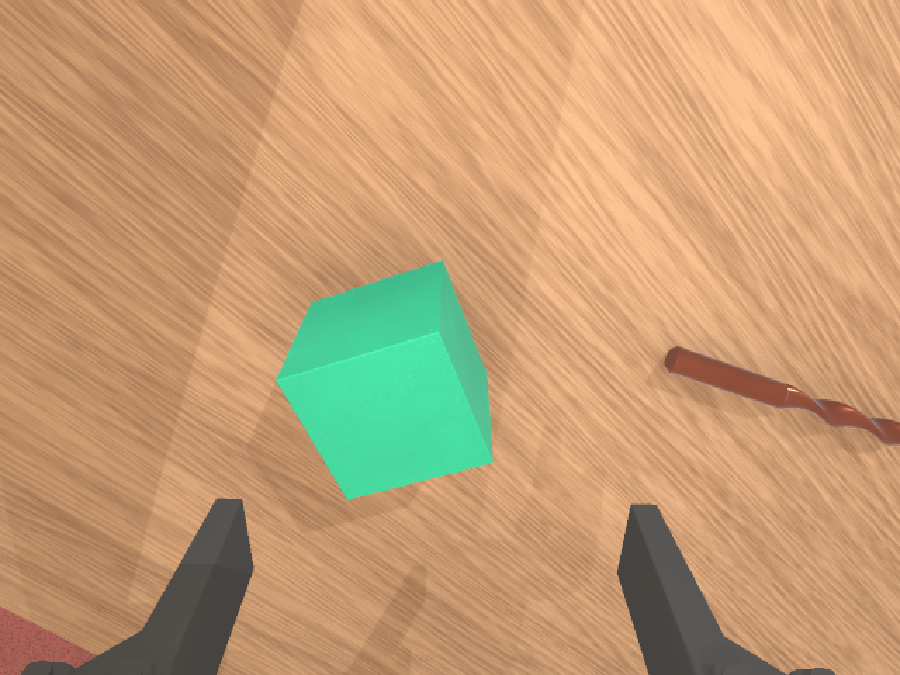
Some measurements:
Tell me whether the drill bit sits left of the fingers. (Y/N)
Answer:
N.
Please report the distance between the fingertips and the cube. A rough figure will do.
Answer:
Approximately 5 cm.
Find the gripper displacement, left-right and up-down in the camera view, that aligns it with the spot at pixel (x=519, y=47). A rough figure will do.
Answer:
Shift 2 cm right and 11 cm up.
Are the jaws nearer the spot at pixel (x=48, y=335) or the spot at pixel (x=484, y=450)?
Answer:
Go with the spot at pixel (x=484, y=450).
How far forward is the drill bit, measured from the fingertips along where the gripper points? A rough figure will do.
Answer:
It's 9 cm.
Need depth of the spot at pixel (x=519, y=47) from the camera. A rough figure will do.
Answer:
Depth: 18 cm.
